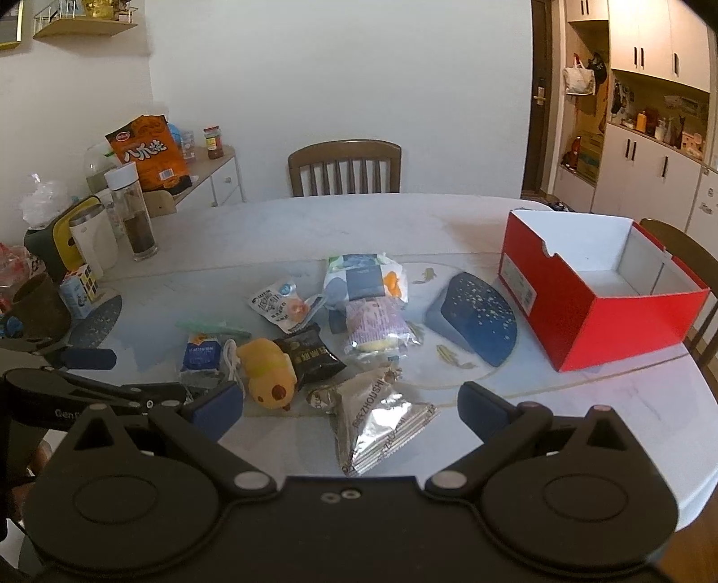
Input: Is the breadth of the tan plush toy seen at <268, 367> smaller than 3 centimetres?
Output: no
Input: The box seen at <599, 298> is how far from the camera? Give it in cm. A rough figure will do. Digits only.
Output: 26
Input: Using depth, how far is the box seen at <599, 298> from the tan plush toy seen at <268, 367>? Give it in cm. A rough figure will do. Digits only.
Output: 33
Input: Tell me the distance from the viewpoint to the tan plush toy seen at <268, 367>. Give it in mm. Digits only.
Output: 307
